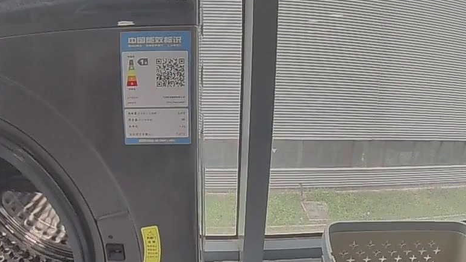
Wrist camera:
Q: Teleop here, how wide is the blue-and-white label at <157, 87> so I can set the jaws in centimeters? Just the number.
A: 6.6
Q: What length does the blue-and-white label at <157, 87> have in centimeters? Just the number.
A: 10.9
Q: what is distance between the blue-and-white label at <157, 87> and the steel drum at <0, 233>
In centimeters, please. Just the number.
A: 40.0
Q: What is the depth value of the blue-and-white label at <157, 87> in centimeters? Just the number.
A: 28.7
